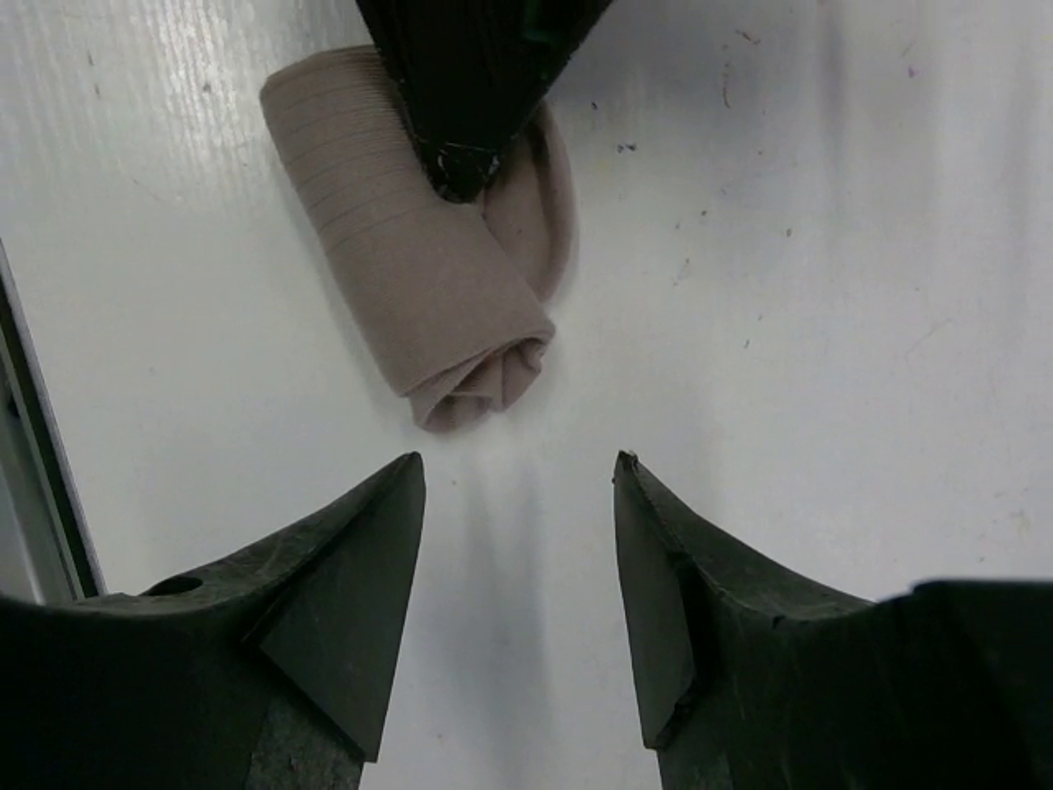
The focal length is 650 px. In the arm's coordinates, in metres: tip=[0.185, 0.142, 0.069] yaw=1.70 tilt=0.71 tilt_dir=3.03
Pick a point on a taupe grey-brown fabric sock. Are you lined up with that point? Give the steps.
Taupe grey-brown fabric sock: at (420, 272)
Spot straight below the gripper: (487, 413)
Gap right in the image ~ -0.020 m
Gap up in the image ~ 0.046 m
Image right, in the arm's axes = (cos(yaw), sin(yaw)) = (cos(1.70), sin(1.70)) = (-0.129, 0.992)
Image up, in the arm's axes = (-sin(yaw), cos(yaw)) = (-0.992, -0.129)
Move = gap right * image right + gap up * image up = -0.020 * (-0.129, 0.992) + 0.046 * (-0.992, -0.129) = (-0.043, -0.026) m
Goal = tip + move = (0.185, 0.142) + (-0.043, -0.026) = (0.142, 0.116) m
Distance to move = sqrt((-0.043)**2 + (-0.026)**2) = 0.050 m
Lined up (within 0.02 m)? 0.050 >= 0.02, so no
